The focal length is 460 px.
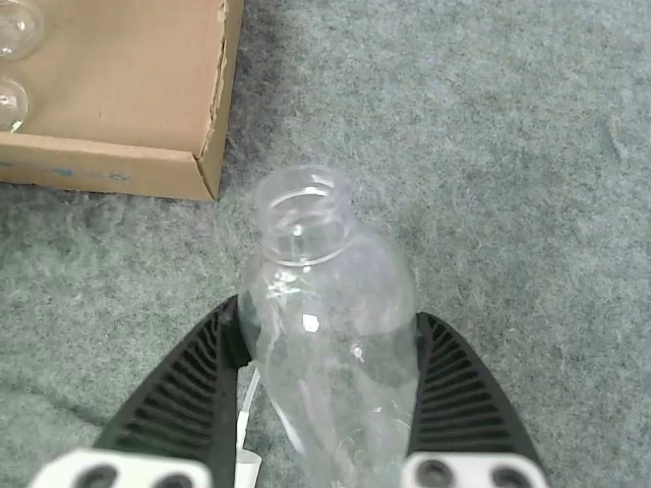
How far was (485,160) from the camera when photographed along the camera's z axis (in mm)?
255

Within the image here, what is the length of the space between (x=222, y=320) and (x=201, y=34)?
197mm

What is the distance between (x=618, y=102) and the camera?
0.893 feet

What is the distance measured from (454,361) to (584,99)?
0.231 meters

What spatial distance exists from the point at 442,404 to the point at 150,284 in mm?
170

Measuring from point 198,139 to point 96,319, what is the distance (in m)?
0.102

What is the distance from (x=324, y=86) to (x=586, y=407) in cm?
21.5

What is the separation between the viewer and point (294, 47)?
263 mm

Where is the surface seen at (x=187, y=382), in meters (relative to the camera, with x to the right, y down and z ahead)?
(-0.032, 0.030, 0.100)

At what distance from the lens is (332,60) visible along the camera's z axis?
263 millimetres

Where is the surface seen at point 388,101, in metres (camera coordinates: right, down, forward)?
(0.030, -0.082, 0.259)

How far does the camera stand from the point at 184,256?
227 millimetres

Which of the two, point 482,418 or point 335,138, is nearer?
point 482,418

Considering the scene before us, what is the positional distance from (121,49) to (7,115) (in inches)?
2.63

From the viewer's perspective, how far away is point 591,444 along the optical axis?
222 mm

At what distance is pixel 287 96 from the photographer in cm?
25.5

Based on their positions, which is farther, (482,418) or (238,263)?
(238,263)

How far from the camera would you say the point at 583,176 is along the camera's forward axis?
258mm

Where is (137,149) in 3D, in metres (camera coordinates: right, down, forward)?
(-0.079, -0.038, 0.184)

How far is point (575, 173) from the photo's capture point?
0.258 m
